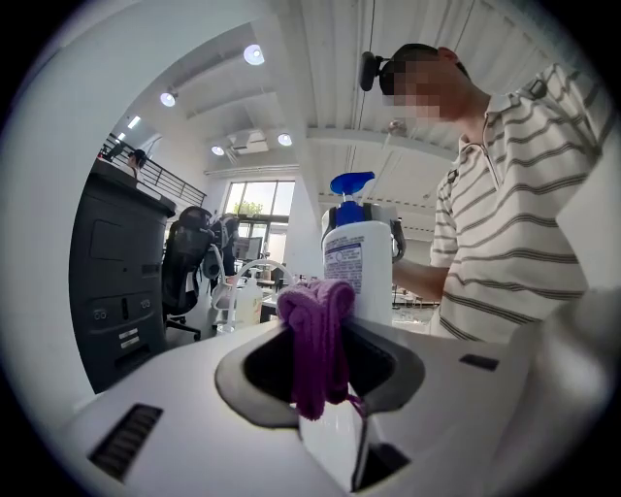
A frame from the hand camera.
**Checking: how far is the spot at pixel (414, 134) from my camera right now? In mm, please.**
Roughly 1442 mm

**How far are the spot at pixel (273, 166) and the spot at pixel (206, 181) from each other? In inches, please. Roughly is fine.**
Roughly 128 in

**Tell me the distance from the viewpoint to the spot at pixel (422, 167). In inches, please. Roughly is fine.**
Roughly 79 in

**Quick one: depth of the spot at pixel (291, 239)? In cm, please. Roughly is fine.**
Roughly 486 cm

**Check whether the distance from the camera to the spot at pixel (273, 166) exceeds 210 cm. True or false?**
True

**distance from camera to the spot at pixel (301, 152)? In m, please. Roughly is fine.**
Roughly 1.87 m

